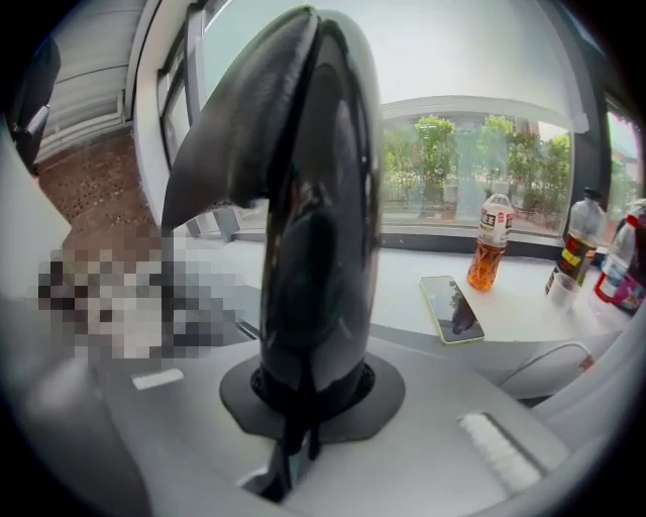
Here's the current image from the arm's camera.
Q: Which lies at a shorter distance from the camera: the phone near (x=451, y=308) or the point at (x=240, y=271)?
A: the phone near (x=451, y=308)
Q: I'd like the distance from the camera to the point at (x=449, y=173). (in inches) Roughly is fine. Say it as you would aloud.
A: fourteen inches
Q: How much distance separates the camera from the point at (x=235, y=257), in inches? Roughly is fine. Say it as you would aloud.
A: twenty-six inches
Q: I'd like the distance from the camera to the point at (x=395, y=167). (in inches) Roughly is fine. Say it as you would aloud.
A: seventeen inches
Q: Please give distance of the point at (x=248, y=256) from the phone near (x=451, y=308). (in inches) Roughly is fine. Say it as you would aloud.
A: twenty-seven inches
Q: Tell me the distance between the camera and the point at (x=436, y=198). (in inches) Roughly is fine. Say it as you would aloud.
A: sixteen inches
